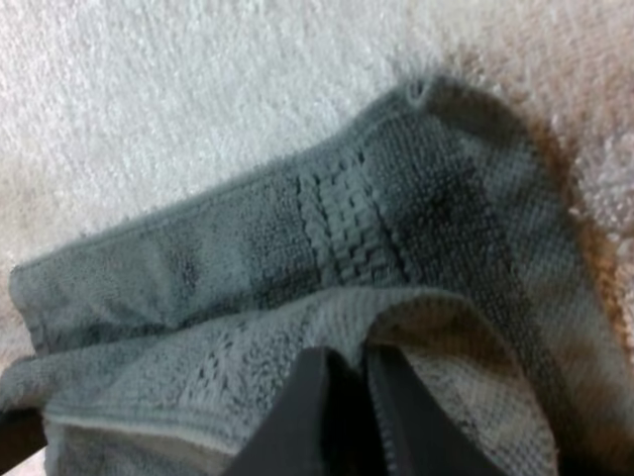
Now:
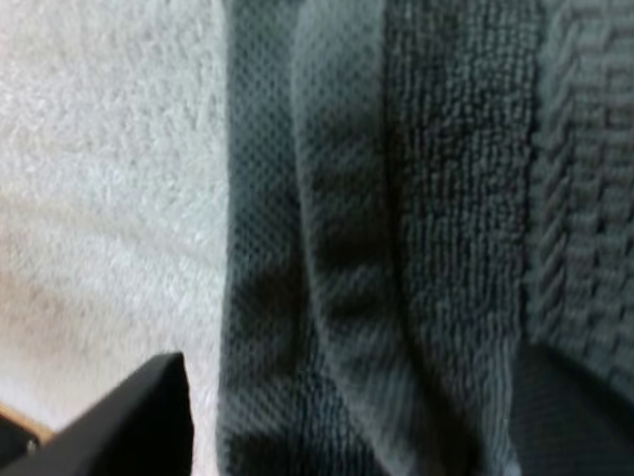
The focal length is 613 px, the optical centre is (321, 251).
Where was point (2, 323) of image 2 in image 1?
out of view
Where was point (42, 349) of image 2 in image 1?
out of view
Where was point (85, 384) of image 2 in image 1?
out of view
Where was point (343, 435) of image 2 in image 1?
out of view
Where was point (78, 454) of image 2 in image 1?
on the gripper
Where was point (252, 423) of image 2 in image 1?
out of view
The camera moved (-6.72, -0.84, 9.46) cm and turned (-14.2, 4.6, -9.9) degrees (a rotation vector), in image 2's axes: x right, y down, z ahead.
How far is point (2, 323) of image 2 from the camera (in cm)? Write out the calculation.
Same point in image 1: out of view, so can't triangulate
Depth by eye: about 33.9 cm
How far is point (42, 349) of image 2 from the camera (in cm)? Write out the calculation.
Same point in image 1: out of view, so can't triangulate
Depth by eye: about 32.1 cm
